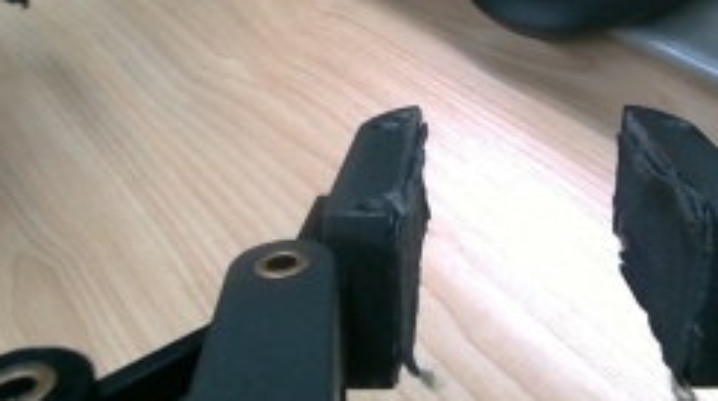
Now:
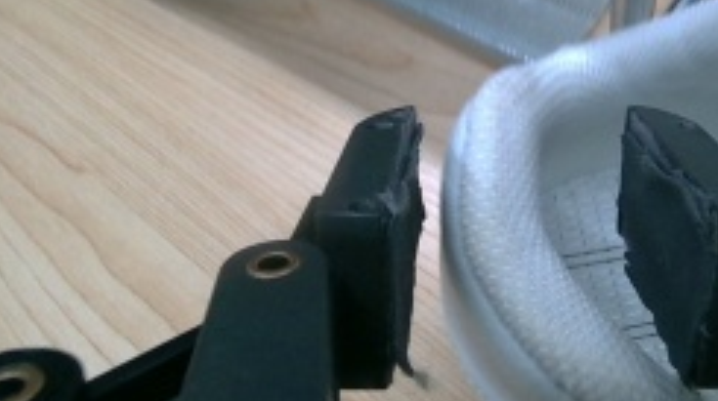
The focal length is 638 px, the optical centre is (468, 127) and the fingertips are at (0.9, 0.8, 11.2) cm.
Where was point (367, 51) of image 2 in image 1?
out of view
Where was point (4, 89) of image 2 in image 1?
[340, 141]
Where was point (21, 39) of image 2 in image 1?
[356, 96]
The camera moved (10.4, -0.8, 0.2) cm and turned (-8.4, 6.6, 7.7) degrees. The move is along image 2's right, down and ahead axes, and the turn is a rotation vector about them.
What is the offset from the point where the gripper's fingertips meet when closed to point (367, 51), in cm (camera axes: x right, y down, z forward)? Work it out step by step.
Match in image 1: out of view, so can't triangulate
Depth ≈ 22.6 cm
Right of the camera = (x - centre x) × depth / focal length = (367 - 468) × 22.6 / 638 = -3.6 cm
Down from the camera = (y - centre y) × depth / focal length = (51 - 127) × 22.6 / 638 = -2.7 cm
From the fingertips = (right, down, depth) - fingertips = (-3.6, -2.7, 22.6) - (0.9, 0.8, 11.2) = (-4.5, -3.5, 11.4) cm
Between the fingers? no
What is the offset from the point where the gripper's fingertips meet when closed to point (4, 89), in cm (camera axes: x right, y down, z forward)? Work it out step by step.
Match in image 1: (340, 141)
Lens distortion: small
With the camera's turn undone = (340, 141) rotated by (8.4, -6.6, -7.7) degrees = (257, 69)
Shift in x = 257 - 4 = 253 px
Pixels from centre = 257 - 468 = -211 px
Depth = (focal length × move right - pixels from centre × move ahead) / shift = (638 × 10.4 - (-211) × 0.2) / 253 = (6635.2 - (-42.2)) / 253 = 6677.4 / 253 = 26.4 cm
Right of the camera ≈ -19.4 cm
Down from the camera ≈ -1.6 cm
From the fingertips = (right, down, depth) - fingertips = (-19.4, -1.6, 26.4) - (0.9, 0.8, 11.2) = (-20.3, -2.4, 15.2) cm
Between the fingers? no
